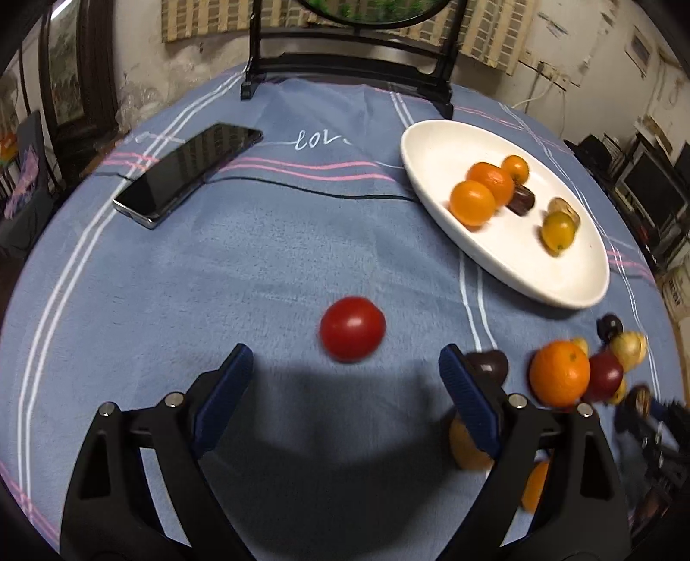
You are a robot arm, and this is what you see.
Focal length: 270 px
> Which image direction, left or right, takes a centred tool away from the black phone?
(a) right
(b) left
a
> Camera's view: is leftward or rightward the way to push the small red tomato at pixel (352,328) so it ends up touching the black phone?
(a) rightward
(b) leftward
b
